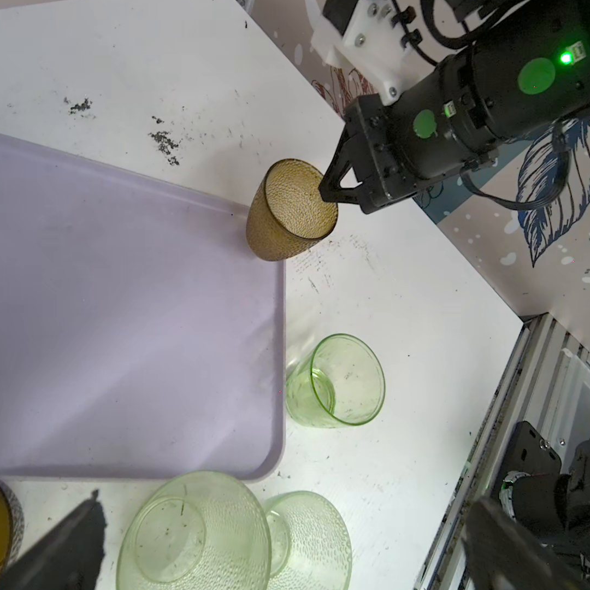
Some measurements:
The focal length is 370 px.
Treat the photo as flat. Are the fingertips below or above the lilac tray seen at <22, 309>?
Below.
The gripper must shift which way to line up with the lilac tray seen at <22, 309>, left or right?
Left.
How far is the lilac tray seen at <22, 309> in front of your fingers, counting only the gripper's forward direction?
8.2 in.
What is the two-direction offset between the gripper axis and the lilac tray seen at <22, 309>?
Left 8.3 in, down 2.0 in.
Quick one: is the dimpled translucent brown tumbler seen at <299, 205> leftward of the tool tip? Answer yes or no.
No.
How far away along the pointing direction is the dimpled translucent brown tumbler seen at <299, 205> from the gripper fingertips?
12.0 in.
